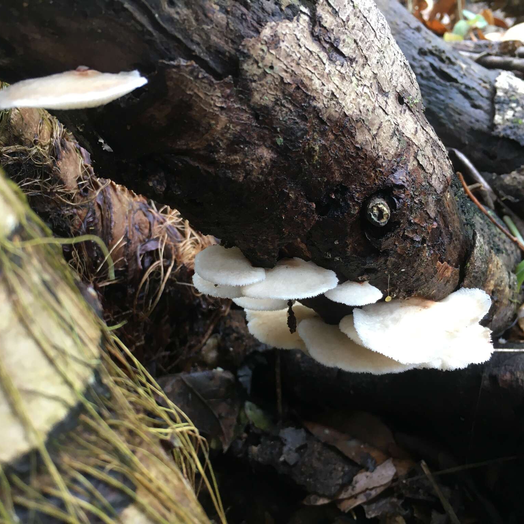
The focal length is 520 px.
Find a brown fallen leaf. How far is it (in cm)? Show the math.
Location: (348, 445)
Endpoints: (303, 423), (382, 462)
Apparent size = √((382 − 303)² + (462 − 423)²) = 88 px
Real size ≈ 4.9 cm
Distance from the camera = focal length × real size / apparent size = 520 × 4.9 / 88 = 29.0 cm
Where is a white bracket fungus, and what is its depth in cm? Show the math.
Location: (356, 331)
Endpoints: (192, 279), (492, 350)
Apparent size = √((492 − 192)² + (350 − 279)²) = 308 px
Real size ≈ 12.7 cm
Distance from the camera = focal length × real size / apparent size = 520 × 12.7 / 308 = 21.4 cm
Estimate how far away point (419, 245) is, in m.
0.216
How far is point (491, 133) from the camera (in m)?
0.339
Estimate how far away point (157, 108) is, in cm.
16.2
